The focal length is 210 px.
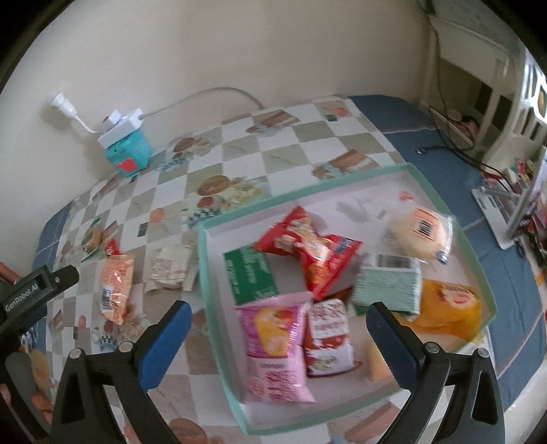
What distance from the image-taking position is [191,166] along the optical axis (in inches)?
13.37

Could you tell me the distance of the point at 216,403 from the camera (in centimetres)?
16.3

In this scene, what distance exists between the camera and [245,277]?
19.7cm

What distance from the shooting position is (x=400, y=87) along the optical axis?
37.5 centimetres

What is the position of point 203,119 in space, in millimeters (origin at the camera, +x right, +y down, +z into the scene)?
(-163, -269, 389)

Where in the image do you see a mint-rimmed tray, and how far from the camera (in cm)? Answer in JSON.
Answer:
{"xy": [373, 174], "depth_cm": 24.2}

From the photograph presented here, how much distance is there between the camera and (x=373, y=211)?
0.240m

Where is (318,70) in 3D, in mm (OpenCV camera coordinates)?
(90, -372, 342)

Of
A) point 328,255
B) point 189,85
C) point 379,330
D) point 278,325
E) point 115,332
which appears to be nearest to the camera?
point 379,330

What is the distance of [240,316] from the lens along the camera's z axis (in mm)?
161

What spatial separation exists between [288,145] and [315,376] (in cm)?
32.4

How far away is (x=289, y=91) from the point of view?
0.380 meters

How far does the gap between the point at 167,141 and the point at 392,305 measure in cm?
52.3

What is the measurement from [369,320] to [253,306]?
9.5 centimetres

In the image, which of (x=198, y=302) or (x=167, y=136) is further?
(x=167, y=136)

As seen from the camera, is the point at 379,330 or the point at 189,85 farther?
the point at 189,85

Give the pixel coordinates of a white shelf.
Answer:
(492, 102)

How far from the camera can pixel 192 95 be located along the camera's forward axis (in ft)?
1.094

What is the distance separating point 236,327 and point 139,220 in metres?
0.247
